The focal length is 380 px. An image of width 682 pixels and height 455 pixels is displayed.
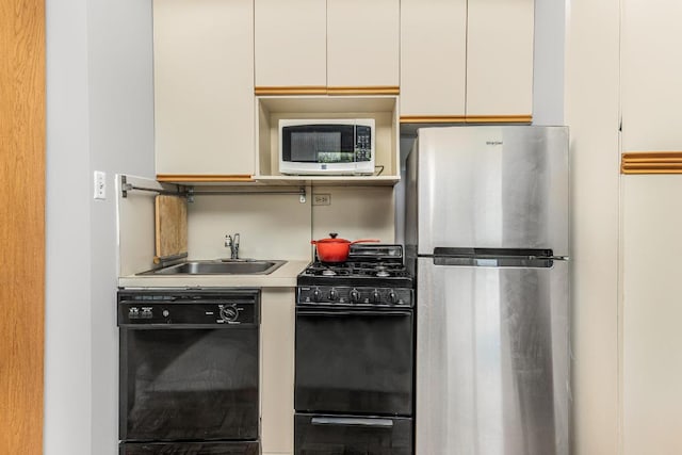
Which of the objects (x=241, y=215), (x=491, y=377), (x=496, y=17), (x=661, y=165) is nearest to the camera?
(x=661, y=165)

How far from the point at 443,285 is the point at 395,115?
92 centimetres

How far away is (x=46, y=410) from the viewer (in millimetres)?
1439

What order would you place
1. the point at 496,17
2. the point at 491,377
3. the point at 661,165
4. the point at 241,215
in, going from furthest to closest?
the point at 241,215
the point at 496,17
the point at 491,377
the point at 661,165

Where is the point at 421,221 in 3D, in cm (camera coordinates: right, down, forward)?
(33, -3, 158)

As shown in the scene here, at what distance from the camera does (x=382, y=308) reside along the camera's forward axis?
1598 mm

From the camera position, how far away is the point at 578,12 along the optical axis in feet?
5.28

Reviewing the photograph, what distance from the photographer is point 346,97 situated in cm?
197

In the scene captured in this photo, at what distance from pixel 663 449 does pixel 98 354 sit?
2.09 metres

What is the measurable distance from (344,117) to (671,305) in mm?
1707

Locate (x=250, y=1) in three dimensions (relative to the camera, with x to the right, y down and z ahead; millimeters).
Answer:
(-460, -1155, 1949)

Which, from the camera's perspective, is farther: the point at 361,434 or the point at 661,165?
the point at 361,434

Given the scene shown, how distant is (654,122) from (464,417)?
1.29 m

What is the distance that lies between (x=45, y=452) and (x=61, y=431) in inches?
4.2

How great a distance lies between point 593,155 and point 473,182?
18.3 inches

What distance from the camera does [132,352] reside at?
1.63 m

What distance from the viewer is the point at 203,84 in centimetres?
197

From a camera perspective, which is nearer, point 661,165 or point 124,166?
point 661,165

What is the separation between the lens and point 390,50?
1.93 metres

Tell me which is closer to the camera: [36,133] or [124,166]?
[36,133]

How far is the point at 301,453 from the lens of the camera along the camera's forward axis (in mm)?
1624

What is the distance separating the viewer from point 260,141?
2.02 metres

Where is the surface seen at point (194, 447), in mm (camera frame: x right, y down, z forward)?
(-636, 953, 1654)
